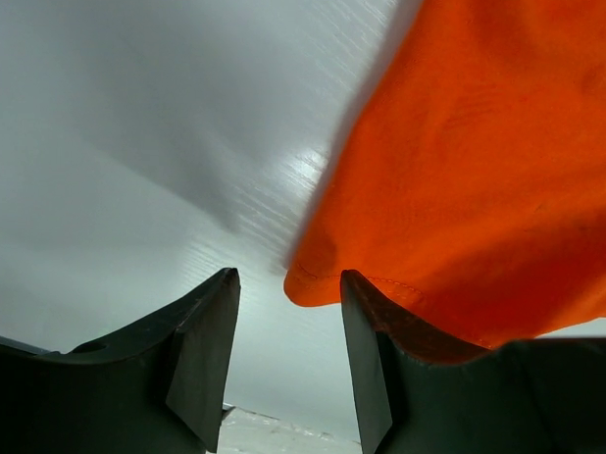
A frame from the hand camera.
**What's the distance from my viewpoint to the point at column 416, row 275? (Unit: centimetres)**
17.2

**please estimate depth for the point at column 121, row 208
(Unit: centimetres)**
14.8

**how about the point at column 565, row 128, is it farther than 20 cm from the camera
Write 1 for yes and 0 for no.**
0

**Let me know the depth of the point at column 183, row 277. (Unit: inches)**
6.9

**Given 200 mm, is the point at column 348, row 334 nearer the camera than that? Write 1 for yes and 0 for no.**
1

